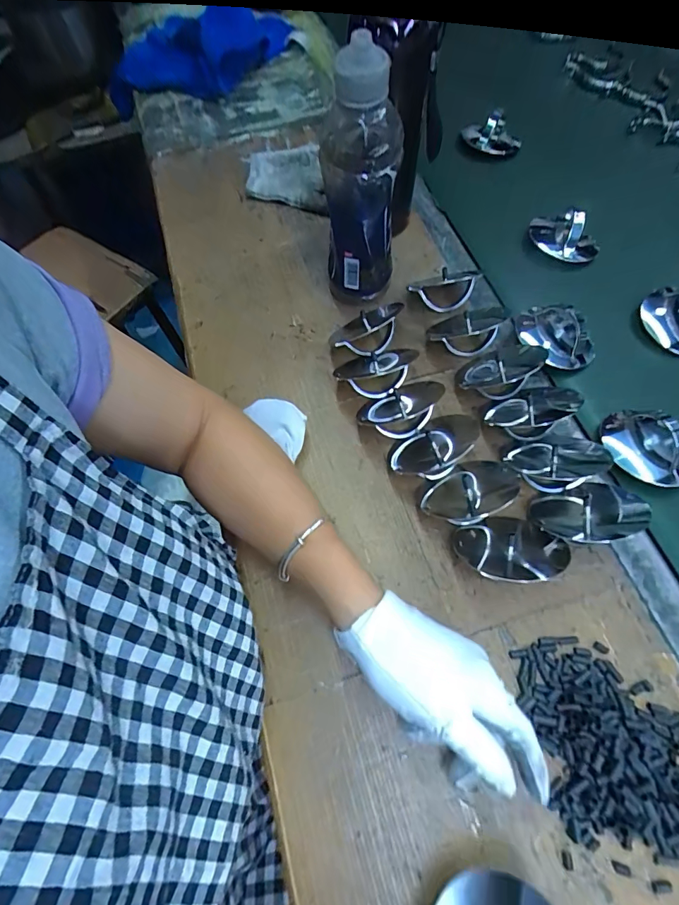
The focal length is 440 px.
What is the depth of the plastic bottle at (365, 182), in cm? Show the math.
Edges: (360, 29), (360, 303)
True size ~ 25.9 cm
Size in the image = 303 - 29 = 274 px
Distance = focal length * true size / size in the image = 440 * 25.9 / 274 = 41.6 cm
